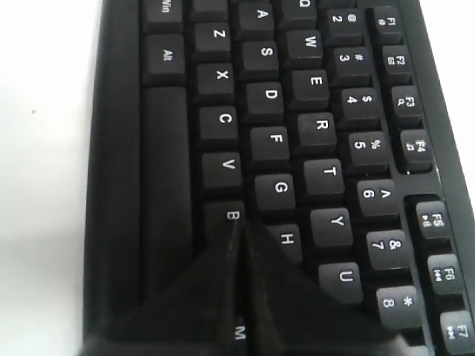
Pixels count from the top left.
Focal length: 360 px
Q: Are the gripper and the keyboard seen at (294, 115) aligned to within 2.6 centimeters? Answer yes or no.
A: no
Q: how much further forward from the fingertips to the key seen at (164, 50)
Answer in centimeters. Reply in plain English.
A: Along where the gripper points, the separation between its tips and the key seen at (164, 50) is 5.6 centimeters.
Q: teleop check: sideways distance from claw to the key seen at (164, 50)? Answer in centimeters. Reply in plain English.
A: The left-right offset of the key seen at (164, 50) with respect to the end effector is 3.1 centimeters left.
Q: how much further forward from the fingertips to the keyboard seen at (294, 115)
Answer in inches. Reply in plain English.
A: The approach-axis offset between the TCP and the keyboard seen at (294, 115) is 1.7 inches.
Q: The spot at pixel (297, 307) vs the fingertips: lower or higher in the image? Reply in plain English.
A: In the image, the spot at pixel (297, 307) appears lower than the fingertips.
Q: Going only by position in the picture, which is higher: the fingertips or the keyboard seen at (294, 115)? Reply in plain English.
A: In the picture, the keyboard seen at (294, 115) appears higher than the fingertips.
